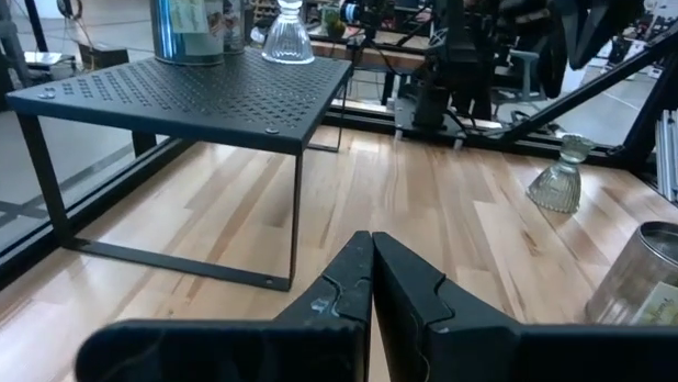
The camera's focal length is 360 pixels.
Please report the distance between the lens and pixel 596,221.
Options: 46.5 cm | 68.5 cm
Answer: 46.5 cm
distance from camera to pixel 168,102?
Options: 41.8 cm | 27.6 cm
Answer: 27.6 cm
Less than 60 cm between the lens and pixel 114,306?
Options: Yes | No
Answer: Yes
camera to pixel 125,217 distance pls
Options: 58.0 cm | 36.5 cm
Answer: 36.5 cm
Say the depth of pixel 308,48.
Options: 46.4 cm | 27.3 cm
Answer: 46.4 cm
